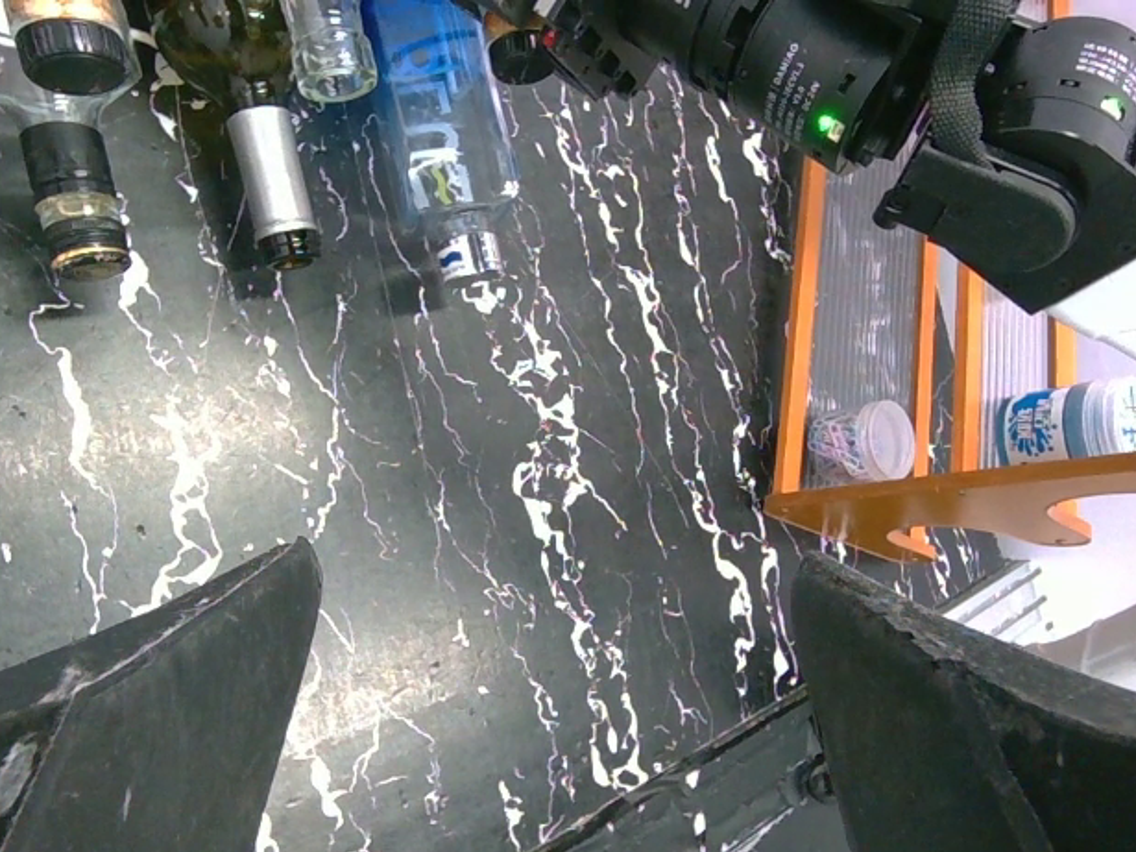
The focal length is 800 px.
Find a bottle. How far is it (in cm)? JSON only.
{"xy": [440, 111], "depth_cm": 41.3}
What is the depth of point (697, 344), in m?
0.584
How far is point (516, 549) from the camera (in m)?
0.473
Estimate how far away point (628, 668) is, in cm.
51.1
